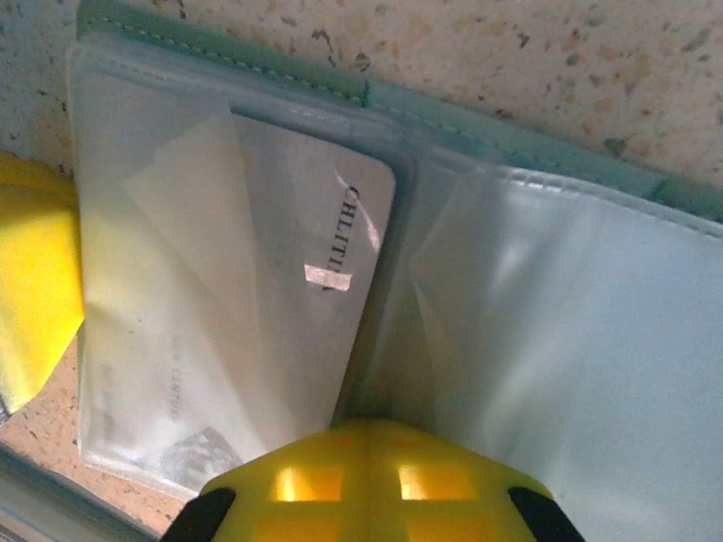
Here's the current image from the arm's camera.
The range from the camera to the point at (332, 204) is 71 millimeters.
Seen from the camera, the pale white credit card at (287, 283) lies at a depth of 78 millimeters.
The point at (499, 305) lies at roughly 74 millimeters from the camera.
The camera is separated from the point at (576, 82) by 62 millimeters.
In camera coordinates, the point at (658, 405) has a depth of 72 millimeters.
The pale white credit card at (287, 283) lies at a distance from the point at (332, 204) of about 17 millimeters.
